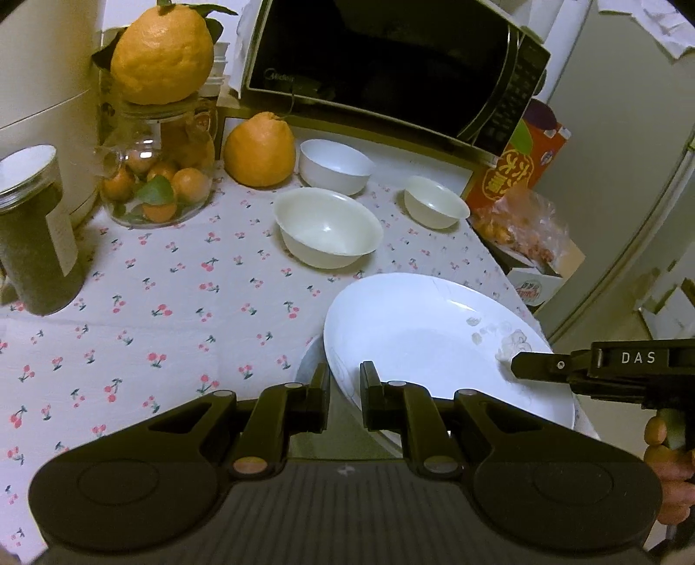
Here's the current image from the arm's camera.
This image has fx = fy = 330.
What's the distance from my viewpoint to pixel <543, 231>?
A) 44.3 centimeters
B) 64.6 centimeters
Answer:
B)
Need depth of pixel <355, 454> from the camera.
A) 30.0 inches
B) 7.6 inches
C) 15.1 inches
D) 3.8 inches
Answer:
B)
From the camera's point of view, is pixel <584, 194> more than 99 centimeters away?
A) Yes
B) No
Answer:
B)
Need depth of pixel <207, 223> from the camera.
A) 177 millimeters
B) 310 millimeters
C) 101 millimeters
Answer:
B)
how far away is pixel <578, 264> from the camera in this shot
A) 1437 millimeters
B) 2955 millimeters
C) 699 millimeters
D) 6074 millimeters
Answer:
C)
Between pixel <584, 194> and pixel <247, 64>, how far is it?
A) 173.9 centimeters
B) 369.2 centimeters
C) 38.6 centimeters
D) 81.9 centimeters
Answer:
D)
